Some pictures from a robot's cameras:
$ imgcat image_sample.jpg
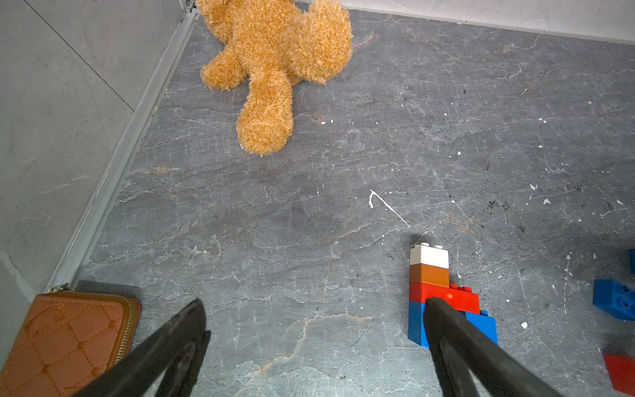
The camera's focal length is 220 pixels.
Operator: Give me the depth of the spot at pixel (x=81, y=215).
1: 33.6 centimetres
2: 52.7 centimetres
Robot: 1
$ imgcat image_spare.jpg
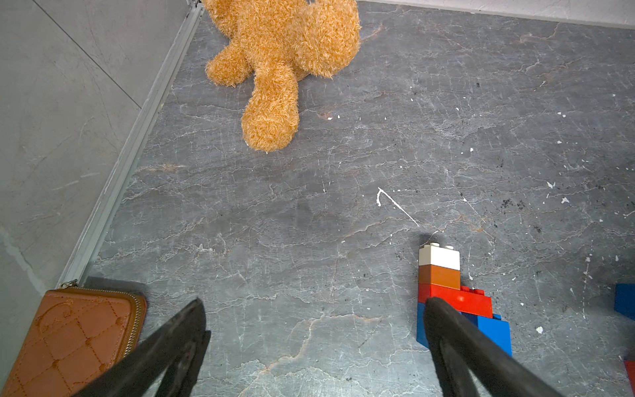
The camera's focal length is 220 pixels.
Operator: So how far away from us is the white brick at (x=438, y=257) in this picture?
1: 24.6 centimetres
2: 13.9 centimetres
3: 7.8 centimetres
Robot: 1
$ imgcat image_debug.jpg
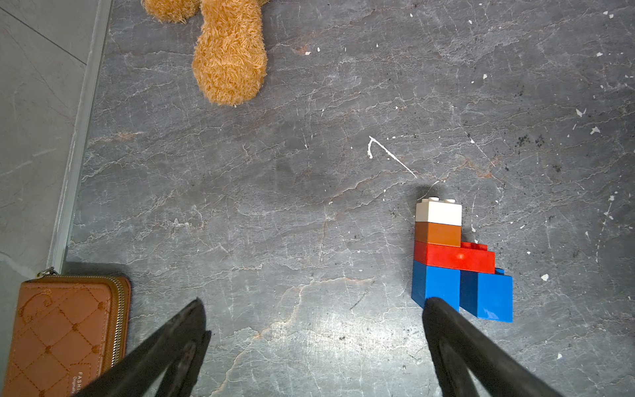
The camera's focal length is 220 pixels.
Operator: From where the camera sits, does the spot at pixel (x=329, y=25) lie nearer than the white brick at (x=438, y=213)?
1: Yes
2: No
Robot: 2
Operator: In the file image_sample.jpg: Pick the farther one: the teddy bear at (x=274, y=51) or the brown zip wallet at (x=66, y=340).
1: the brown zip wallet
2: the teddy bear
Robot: 2
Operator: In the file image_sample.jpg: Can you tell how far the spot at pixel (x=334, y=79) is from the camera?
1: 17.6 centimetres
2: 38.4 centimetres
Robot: 2
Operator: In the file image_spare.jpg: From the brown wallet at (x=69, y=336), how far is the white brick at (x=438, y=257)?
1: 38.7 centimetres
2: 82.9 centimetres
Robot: 1
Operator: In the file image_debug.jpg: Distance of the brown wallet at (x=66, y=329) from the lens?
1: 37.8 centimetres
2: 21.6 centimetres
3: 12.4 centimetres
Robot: 2
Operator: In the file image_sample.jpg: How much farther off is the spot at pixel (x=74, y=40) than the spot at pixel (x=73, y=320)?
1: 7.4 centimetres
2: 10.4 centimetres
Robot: 1
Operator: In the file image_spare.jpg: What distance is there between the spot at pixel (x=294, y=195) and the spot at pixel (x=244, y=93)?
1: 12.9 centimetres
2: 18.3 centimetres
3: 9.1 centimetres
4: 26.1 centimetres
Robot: 2
